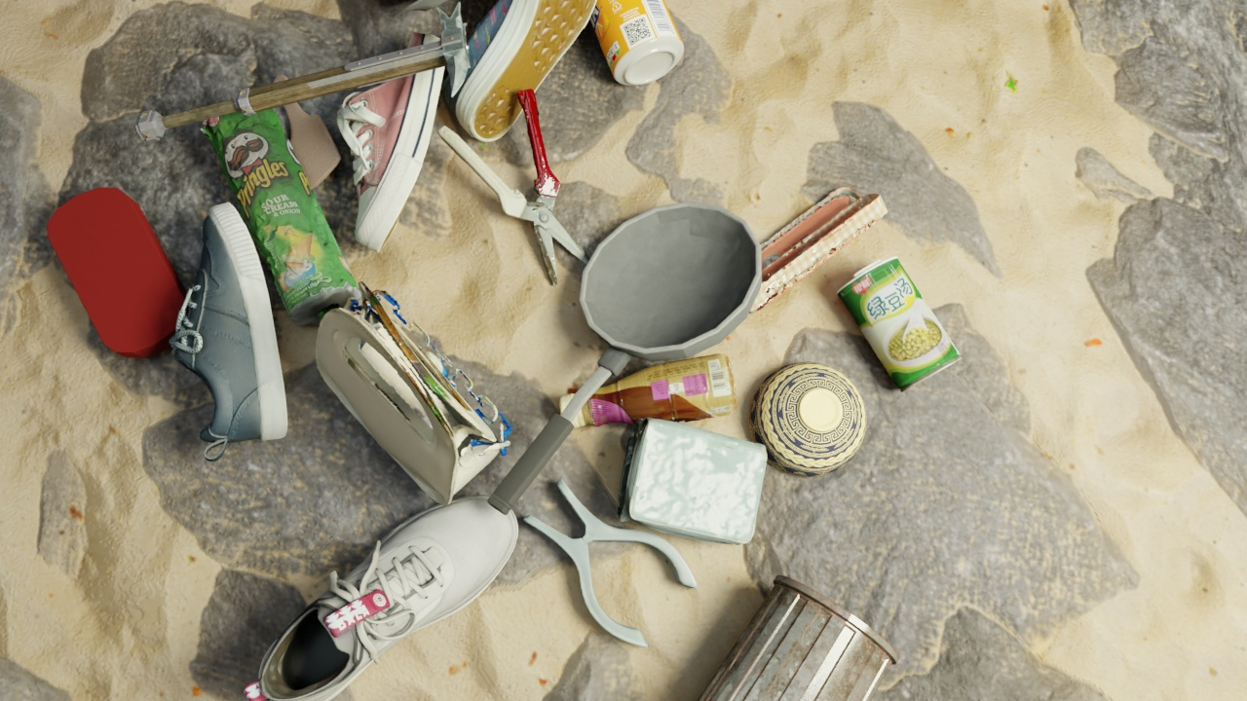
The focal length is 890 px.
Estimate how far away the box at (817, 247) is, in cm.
89.5
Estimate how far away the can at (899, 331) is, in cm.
87.2
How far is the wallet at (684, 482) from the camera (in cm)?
82.8
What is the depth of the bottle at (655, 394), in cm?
85.0
